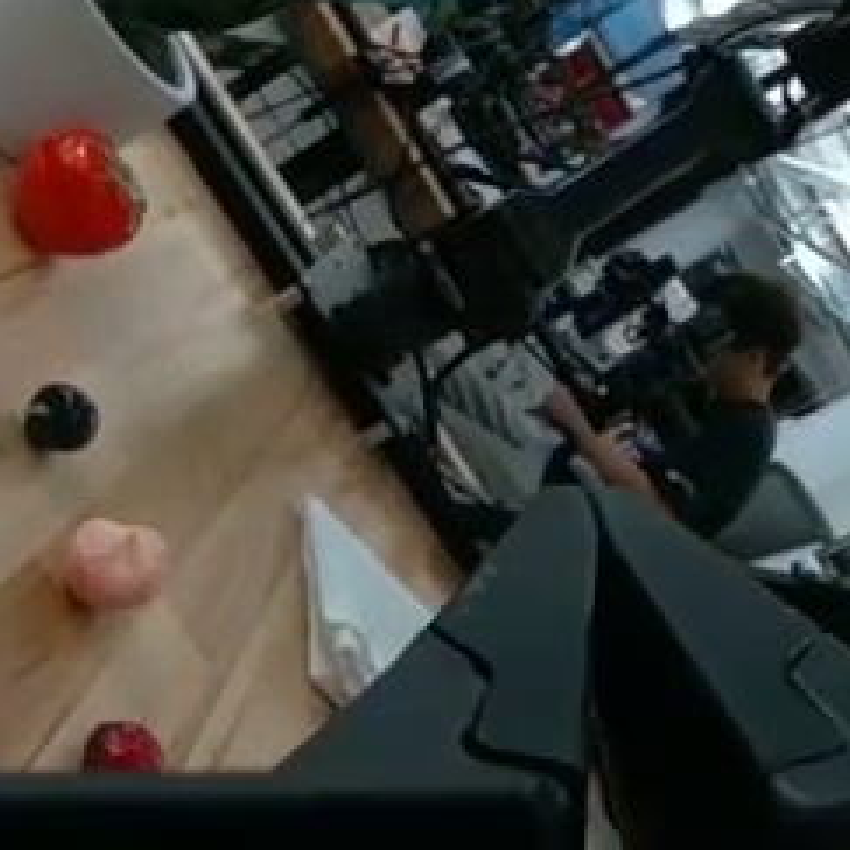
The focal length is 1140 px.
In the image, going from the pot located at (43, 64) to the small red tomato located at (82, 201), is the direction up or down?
down
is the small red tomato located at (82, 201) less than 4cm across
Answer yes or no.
No
